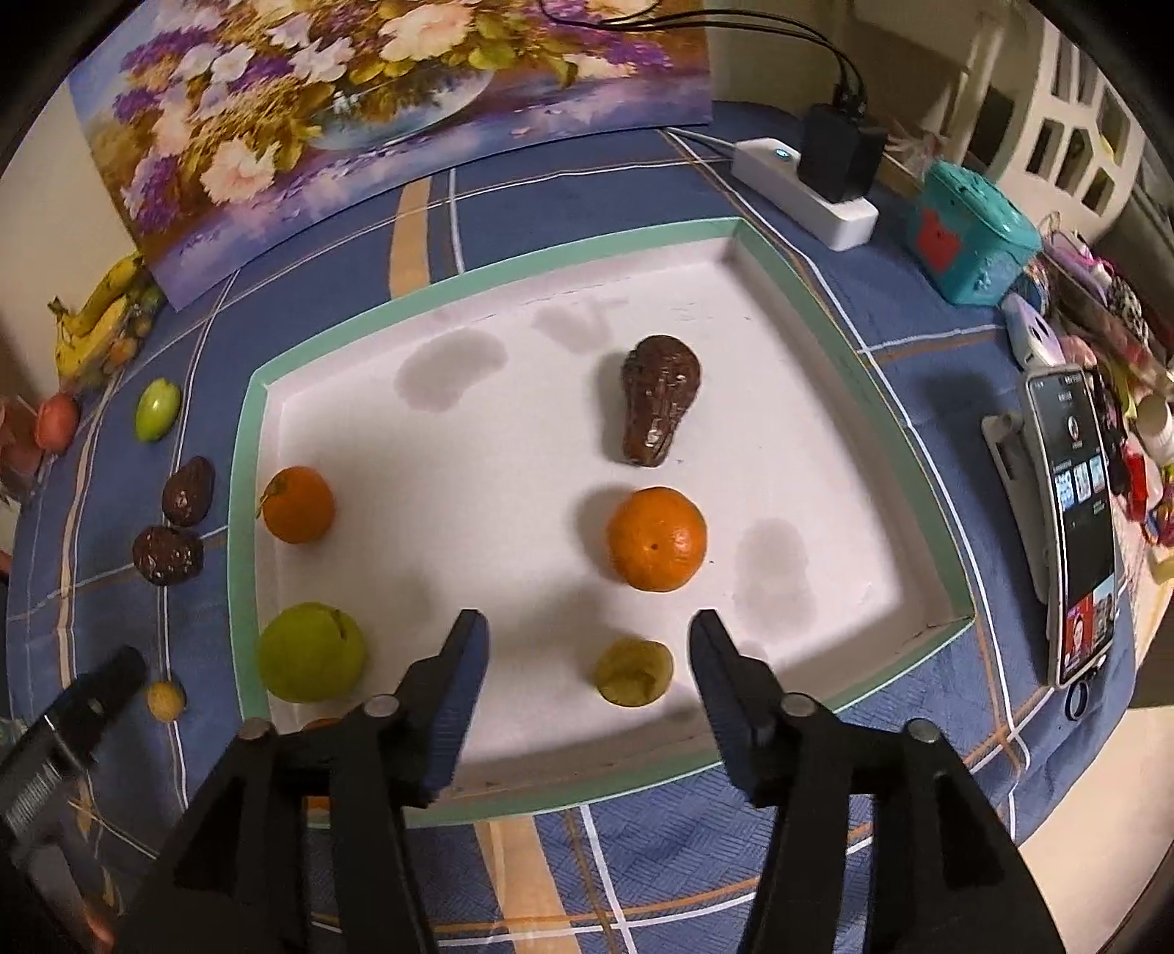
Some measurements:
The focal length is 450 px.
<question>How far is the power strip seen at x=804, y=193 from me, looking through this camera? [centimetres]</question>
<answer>22.2 cm</answer>
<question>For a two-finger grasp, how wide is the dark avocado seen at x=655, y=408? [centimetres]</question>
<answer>2.7 cm</answer>
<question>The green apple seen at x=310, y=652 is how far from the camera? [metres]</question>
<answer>0.135 m</answer>
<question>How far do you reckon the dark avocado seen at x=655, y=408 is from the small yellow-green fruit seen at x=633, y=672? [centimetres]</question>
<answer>9.5 cm</answer>
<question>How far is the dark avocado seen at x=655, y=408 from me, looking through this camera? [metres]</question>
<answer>0.166 m</answer>
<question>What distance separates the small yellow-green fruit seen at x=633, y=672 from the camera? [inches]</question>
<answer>5.4 in</answer>
